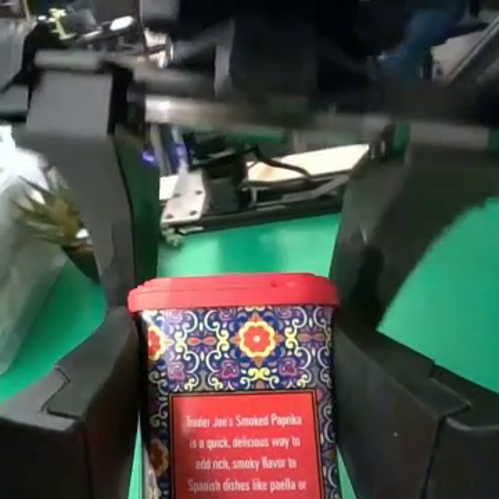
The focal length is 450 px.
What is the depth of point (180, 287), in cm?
9.5
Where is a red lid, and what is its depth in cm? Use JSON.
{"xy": [257, 290], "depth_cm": 9.3}
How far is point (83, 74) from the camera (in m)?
0.111
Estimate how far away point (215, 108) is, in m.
0.123
